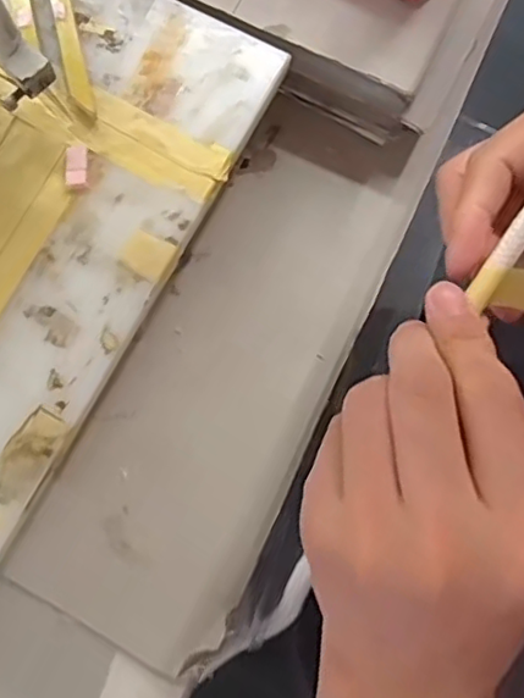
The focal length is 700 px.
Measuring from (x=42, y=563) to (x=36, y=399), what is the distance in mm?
93

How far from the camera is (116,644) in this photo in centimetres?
37.5

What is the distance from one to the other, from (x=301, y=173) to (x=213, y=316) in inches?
3.88

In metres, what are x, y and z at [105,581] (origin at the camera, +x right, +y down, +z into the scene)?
(-0.078, 0.108, 0.375)

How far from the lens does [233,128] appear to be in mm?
340

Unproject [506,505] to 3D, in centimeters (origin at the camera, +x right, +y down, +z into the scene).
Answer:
(6.9, 4.1, 22.2)

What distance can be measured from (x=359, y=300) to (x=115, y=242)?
5.58 inches

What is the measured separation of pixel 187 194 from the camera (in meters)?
0.334

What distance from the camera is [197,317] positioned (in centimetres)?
39.0

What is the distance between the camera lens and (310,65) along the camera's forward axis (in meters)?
0.357

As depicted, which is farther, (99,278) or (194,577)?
(194,577)

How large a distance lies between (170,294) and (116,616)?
0.158 m

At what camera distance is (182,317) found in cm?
39.0

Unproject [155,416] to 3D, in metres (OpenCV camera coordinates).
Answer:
(-0.057, 0.032, 0.386)

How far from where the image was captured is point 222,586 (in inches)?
14.99

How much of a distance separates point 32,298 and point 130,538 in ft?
0.433

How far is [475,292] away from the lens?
10.37 inches

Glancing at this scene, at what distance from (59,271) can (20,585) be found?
0.510 ft

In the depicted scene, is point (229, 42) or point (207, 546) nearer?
point (229, 42)

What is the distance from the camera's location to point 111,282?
0.330 meters
